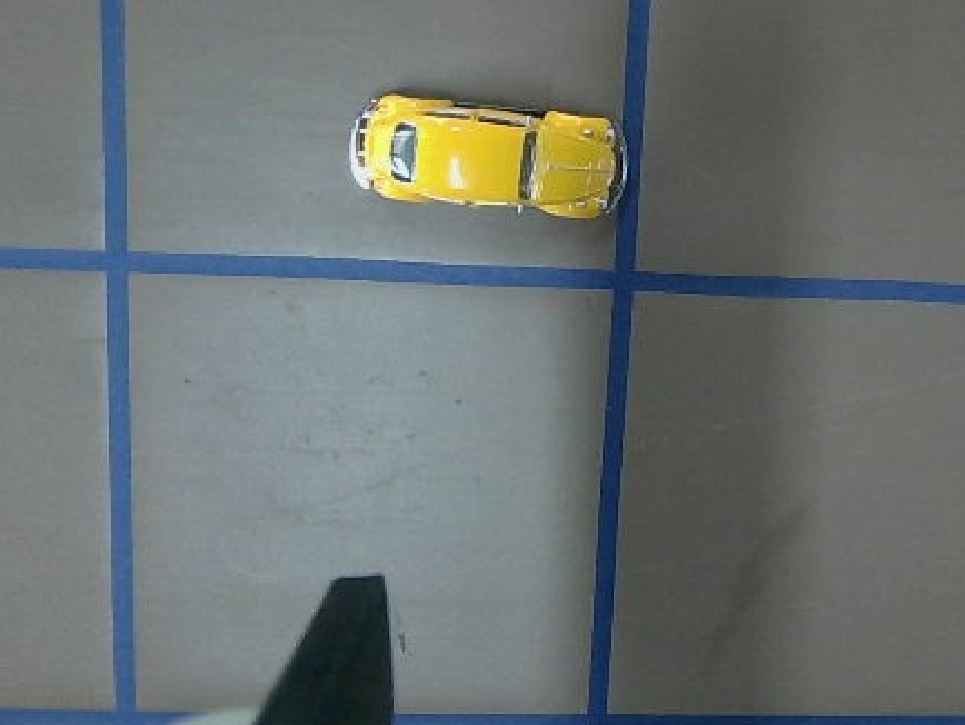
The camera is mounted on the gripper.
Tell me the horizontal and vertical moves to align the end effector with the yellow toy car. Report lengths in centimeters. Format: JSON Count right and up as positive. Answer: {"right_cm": -10.3, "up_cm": 5.7}
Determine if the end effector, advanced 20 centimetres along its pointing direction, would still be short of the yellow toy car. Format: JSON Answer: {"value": true}
